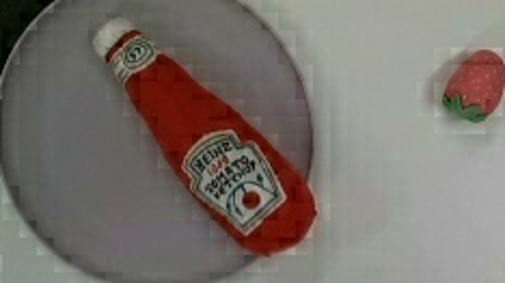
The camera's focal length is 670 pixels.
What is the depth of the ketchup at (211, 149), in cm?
50.6
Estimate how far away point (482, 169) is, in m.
0.558
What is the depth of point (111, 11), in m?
0.510
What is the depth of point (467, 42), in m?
0.557
